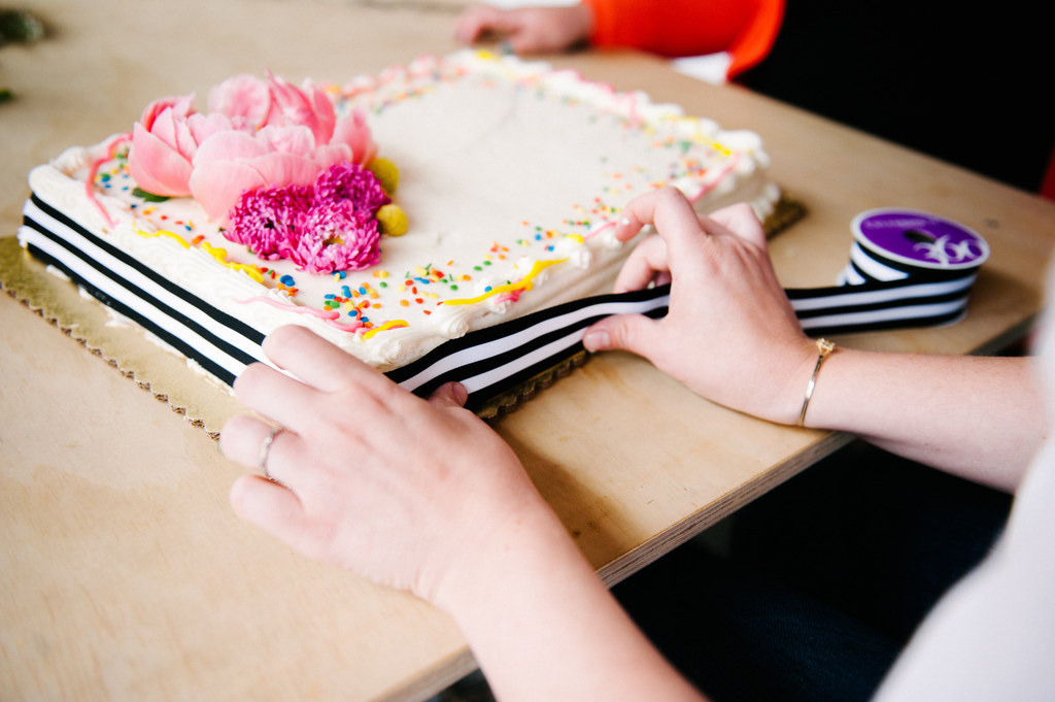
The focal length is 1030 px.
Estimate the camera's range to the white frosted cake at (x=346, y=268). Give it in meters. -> 0.547 meters.
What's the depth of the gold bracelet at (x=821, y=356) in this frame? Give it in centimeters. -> 54.4 centimeters.
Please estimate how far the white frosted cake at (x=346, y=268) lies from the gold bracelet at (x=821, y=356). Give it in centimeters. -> 25.6 centimeters.
